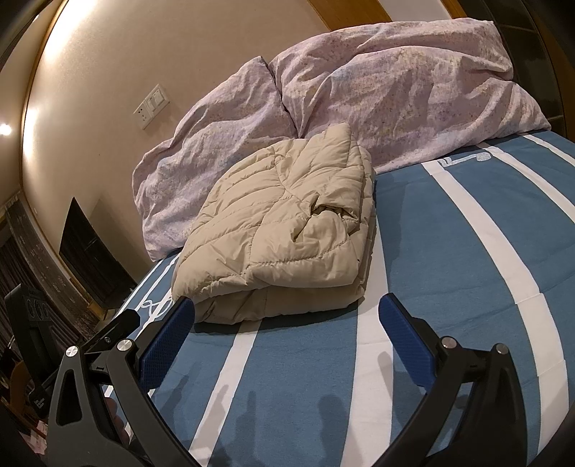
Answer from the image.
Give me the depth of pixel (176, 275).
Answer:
0.245 m
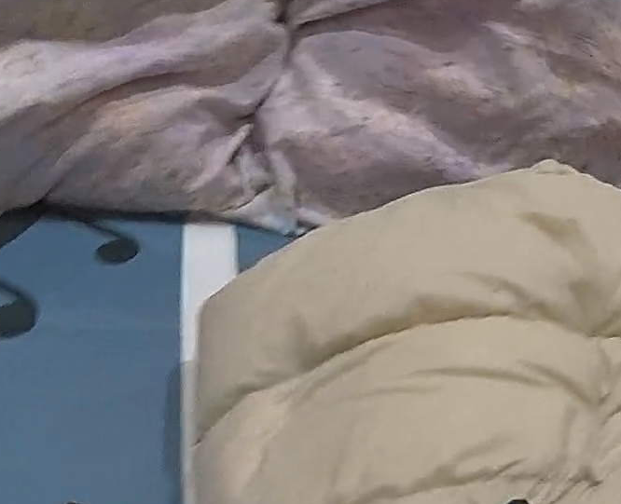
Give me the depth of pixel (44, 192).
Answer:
0.285 m
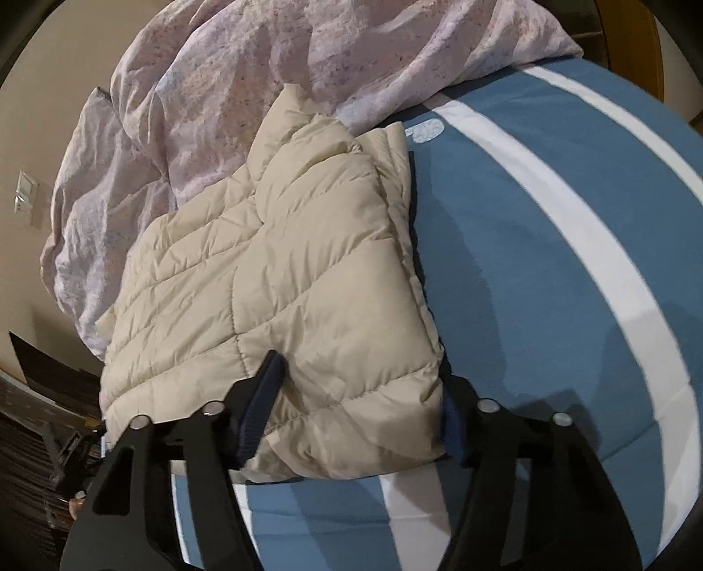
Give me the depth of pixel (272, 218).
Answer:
0.156 m
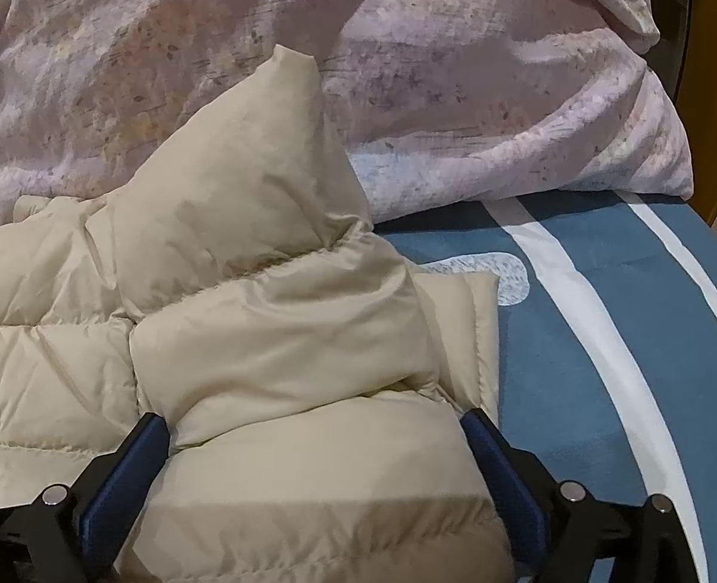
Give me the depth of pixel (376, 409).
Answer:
0.092 m
